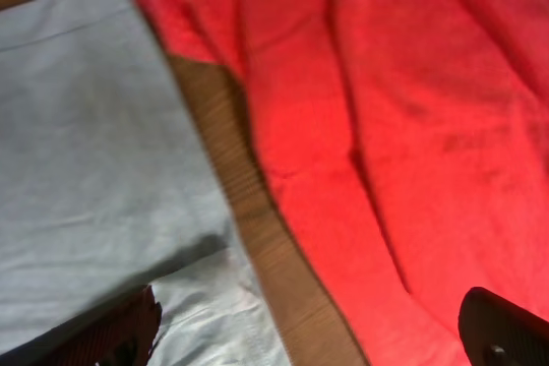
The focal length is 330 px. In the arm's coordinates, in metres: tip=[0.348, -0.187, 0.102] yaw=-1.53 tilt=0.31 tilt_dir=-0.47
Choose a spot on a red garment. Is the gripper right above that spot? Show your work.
Red garment: pixel (443, 110)
Going straight down, the gripper lands at: (282, 215)
Offset right in the picture ≈ 0.100 m
Offset up in the picture ≈ 0.061 m
Picture right, in the arm's axes = (cos(yaw), sin(yaw)) = (cos(-1.53), sin(-1.53)) = (0.041, -0.999)
Picture up, in the arm's axes = (-sin(yaw), cos(yaw)) = (0.999, 0.041)
Move = offset right * picture right + offset up * picture up = 0.100 * (0.041, -0.999) + 0.061 * (0.999, 0.041) = (0.065, -0.097) m
New position = tip + move = (0.348, -0.187) + (0.065, -0.097) = (0.413, -0.284) m
Distance to move = sqrt(0.065^2 + (-0.097)^2) = 0.117 m
Lined up (within 0.02 m)? 0.117 >= 0.02, so no
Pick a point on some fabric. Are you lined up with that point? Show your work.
Fabric: pixel (109, 217)
Going straight down, the gripper lands at: (282, 215)
Offset right in the picture ≈ -0.097 m
Offset up in the picture ≈ 0.000 m
Picture right, in the arm's axes = (cos(yaw), sin(yaw)) = (cos(-1.53), sin(-1.53)) = (0.041, -0.999)
Picture up, in the arm's axes = (-sin(yaw), cos(yaw)) = (0.999, 0.041)
Move = offset right * picture right + offset up * picture up = -0.097 * (0.041, -0.999) + 0.000 * (0.999, 0.041) = (-0.004, 0.097) m
New position = tip + move = (0.348, -0.187) + (-0.004, 0.097) = (0.344, -0.090) m
Distance to move = sqrt((-0.004)^2 + 0.097^2) = 0.097 m
Lined up (within 0.02 m)? 0.097 >= 0.02, so no
